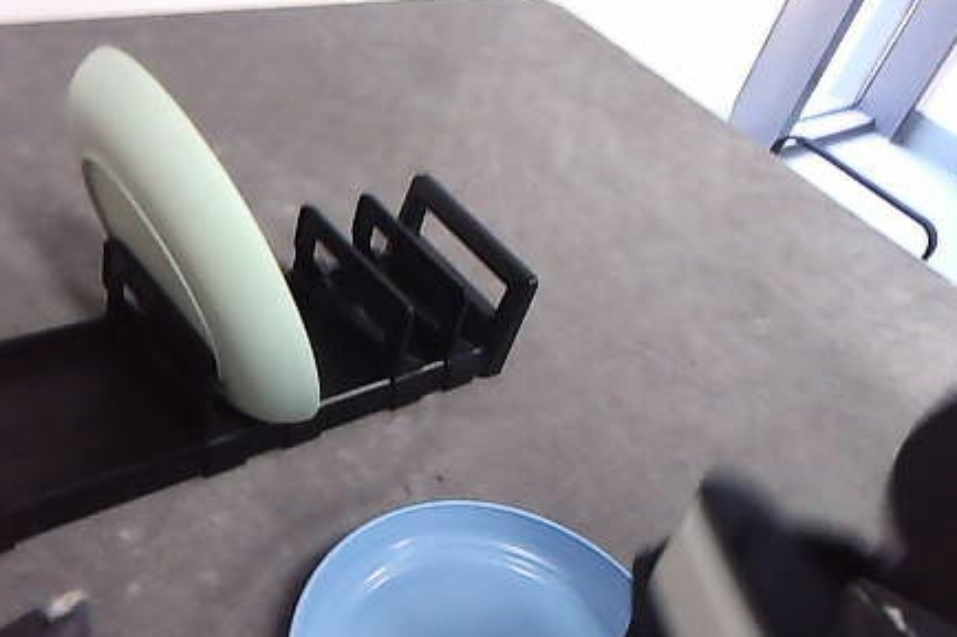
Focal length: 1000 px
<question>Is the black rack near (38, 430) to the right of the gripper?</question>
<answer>no</answer>
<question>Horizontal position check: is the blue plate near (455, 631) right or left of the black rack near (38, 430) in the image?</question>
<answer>right</answer>
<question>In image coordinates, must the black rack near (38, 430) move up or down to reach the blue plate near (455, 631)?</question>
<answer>down</answer>
